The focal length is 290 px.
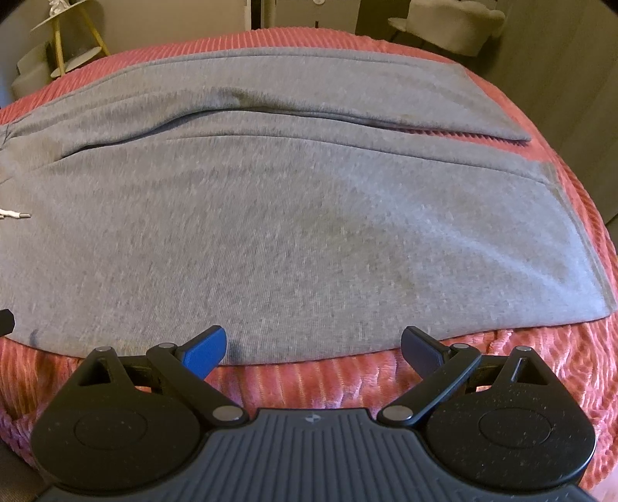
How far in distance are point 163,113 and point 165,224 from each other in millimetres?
169

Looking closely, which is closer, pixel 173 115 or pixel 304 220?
pixel 304 220

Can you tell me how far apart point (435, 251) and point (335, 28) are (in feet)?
5.042

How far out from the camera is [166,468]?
0.038 m

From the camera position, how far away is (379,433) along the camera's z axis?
0.051 m

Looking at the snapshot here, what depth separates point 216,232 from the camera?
0.754ft

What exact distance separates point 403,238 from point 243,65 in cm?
37.0

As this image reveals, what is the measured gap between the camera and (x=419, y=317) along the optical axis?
0.198 metres

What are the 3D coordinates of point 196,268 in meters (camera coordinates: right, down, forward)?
(-0.091, 0.002, 0.214)

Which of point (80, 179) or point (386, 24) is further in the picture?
point (386, 24)

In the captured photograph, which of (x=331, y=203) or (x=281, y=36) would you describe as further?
(x=281, y=36)

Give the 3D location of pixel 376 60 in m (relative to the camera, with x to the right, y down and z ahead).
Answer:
(0.115, -0.369, 0.416)

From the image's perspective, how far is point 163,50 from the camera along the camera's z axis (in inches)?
16.42

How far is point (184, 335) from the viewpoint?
0.188 m

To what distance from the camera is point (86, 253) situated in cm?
20.8

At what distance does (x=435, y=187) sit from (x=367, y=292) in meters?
0.147

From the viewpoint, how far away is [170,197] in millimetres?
243

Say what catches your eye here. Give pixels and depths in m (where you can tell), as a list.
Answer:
- pants (293,239): 0.229 m
- pale upholstered chair (452,23)
